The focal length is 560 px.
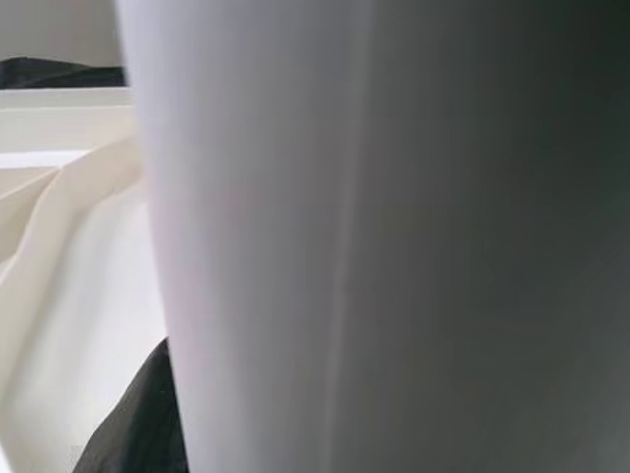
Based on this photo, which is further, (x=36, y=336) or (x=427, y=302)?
(x=36, y=336)

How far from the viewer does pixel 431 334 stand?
0.155ft

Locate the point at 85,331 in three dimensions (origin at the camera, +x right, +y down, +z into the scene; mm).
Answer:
(-95, 39, 221)

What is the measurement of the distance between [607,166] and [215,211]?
0.104 ft

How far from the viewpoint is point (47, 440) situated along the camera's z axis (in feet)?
0.538

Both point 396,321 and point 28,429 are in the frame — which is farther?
point 28,429

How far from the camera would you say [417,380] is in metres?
0.049

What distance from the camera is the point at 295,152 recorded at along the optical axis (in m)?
0.044

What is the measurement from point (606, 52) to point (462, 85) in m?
0.010

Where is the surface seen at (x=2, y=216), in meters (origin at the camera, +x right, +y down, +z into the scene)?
(-0.155, -0.010, 0.265)

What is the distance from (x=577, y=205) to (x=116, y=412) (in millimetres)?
56

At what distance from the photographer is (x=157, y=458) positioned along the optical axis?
60mm

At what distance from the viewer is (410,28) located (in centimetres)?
3.9

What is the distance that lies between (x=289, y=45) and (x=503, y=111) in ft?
0.053

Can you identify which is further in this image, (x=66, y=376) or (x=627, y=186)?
(x=66, y=376)

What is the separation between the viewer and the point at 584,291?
0.047 m

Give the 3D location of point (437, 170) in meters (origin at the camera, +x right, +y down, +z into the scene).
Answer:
(0.009, -0.005, 0.042)

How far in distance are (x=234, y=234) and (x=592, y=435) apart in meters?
0.041

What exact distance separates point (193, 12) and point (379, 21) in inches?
0.60

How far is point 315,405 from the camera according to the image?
5.1cm

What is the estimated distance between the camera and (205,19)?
44 mm
